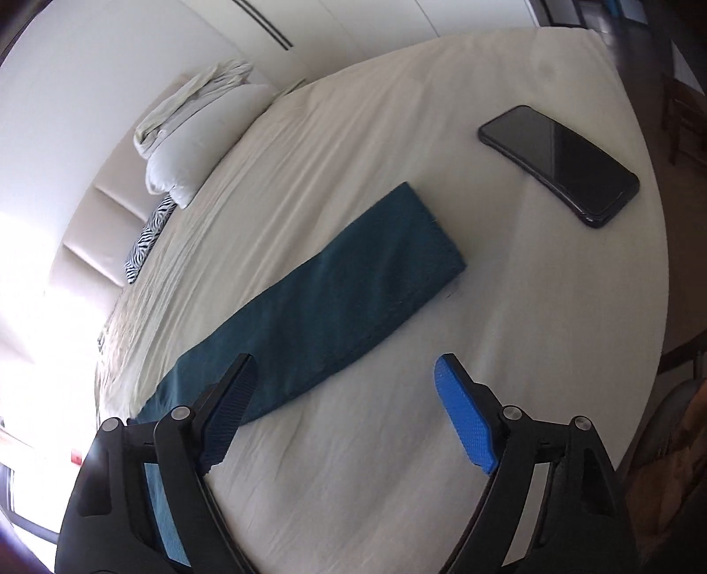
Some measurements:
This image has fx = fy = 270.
the surface at column 197, row 135 camera range:
32.3 inches
the black phone at pixel column 561, row 164 depth from viewpoint:
5.6 inches
the surface at column 402, row 281 observed depth:
7.0 inches
range delta the surface at column 268, row 86 minus the surface at column 324, row 315:
28.5 inches
